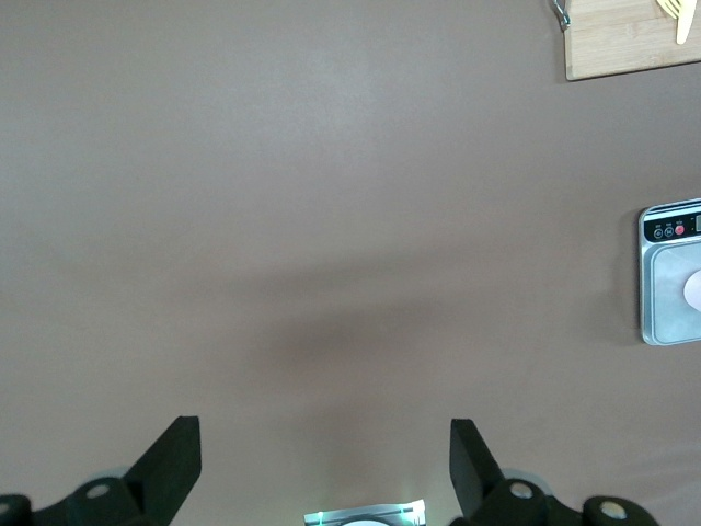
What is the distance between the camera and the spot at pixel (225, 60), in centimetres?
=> roughly 52.2 cm
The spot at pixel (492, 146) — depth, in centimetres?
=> roughly 55.6 cm
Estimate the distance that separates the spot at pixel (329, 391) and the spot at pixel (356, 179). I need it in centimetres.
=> roughly 30.9 cm
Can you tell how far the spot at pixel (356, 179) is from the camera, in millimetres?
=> roughly 559 mm
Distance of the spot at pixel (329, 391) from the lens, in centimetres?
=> roughly 62.5 cm
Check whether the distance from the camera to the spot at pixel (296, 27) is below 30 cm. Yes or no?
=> no
